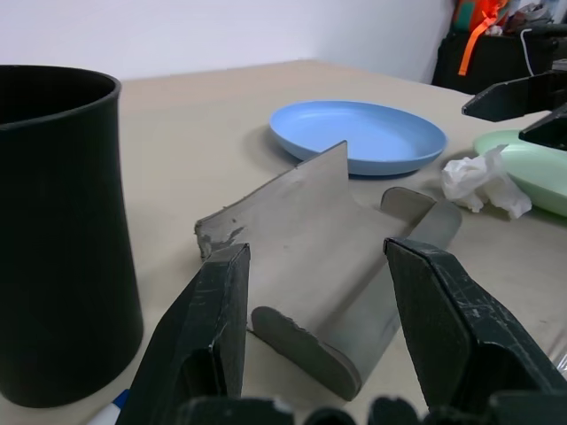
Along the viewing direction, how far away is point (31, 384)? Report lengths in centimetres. 13.2 centimetres
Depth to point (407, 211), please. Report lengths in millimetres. 258 millimetres
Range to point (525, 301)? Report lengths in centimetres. 20.1 centimetres
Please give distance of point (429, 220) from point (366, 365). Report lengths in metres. 0.119 metres
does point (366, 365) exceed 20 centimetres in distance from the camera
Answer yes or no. no
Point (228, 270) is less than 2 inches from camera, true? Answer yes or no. no
